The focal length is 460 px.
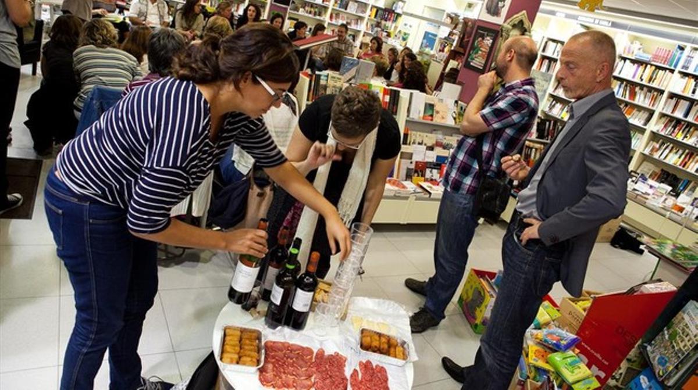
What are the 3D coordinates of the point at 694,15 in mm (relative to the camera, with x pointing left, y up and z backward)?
(-5431, 2823, -7246)

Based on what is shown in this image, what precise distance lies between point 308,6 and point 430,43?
310cm

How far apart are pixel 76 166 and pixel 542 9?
417 inches

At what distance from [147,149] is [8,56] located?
210cm

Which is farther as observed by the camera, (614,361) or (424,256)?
(424,256)

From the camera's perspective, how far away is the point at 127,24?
6000mm

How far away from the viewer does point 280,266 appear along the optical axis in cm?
172

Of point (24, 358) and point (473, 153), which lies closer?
point (24, 358)

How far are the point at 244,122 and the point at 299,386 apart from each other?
34.4 inches

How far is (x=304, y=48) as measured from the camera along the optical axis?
12.2ft

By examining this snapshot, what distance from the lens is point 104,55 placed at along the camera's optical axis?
138 inches

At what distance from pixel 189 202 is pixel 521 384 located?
2.31m

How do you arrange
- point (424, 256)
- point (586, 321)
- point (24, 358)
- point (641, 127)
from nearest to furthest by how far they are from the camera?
point (24, 358)
point (586, 321)
point (424, 256)
point (641, 127)

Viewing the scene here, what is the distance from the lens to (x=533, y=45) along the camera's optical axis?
2627 millimetres

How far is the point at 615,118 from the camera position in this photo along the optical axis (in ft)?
5.92

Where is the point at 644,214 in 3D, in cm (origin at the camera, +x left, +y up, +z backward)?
(-409, -27, -639)

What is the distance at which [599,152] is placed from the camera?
5.85ft

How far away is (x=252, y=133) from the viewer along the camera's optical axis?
160 cm

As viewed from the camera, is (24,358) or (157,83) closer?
(157,83)

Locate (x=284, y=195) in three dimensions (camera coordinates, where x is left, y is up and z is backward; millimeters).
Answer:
(347, -3, -2490)

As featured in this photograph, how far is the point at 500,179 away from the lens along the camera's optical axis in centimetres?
270

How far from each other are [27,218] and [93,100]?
106cm

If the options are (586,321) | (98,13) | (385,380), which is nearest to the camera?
(385,380)
